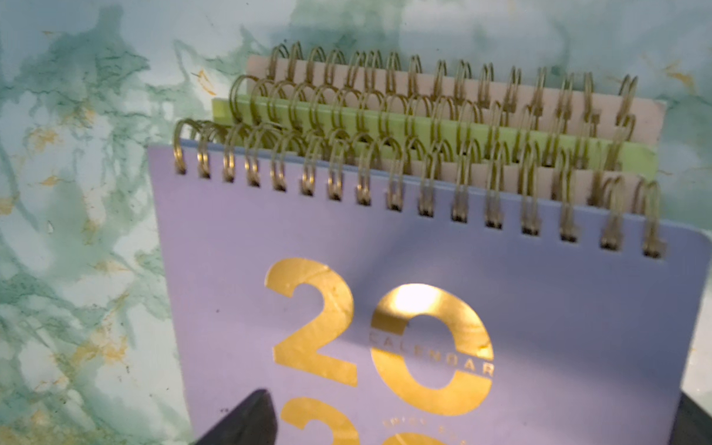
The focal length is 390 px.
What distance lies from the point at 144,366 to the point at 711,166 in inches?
11.92

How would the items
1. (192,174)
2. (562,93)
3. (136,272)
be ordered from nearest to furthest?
(562,93)
(192,174)
(136,272)

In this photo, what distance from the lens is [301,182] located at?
11.1 centimetres

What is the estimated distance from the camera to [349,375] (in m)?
0.12

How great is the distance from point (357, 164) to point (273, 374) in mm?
71

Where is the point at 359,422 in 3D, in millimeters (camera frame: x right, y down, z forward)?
(3, 55, 126)

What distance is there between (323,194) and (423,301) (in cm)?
3.7

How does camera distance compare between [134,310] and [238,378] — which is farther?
[134,310]

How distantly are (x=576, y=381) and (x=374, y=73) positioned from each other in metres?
0.11

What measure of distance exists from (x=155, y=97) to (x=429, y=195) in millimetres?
170

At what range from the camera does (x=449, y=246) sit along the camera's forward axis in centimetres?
9.3

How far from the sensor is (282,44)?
168mm

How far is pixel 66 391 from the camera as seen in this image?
1.082 ft

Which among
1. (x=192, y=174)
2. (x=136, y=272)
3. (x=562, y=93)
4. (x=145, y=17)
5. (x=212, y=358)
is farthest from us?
(x=136, y=272)

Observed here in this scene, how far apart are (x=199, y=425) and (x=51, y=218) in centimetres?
18.2

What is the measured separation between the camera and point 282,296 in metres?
0.13

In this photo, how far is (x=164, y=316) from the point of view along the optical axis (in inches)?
10.03

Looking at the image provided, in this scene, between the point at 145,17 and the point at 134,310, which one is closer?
the point at 145,17

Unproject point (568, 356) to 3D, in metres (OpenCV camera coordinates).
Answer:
(0.049, 0.029, 0.084)

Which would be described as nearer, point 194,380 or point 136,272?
point 194,380

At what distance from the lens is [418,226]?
96 mm

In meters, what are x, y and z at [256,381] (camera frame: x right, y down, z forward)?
(-0.029, 0.047, 0.143)

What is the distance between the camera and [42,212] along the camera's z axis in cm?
28.6
